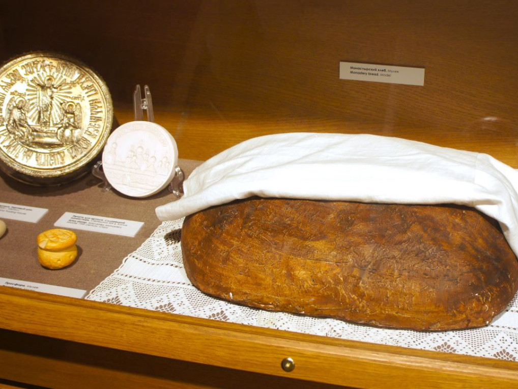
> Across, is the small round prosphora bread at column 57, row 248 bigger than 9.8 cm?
no
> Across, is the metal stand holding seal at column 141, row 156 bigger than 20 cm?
no
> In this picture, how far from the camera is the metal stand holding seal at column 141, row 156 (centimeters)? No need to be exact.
121
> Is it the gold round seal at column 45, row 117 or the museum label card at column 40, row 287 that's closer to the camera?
museum label card
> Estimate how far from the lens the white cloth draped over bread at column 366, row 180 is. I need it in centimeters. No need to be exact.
98
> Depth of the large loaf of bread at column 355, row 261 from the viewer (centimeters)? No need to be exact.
97
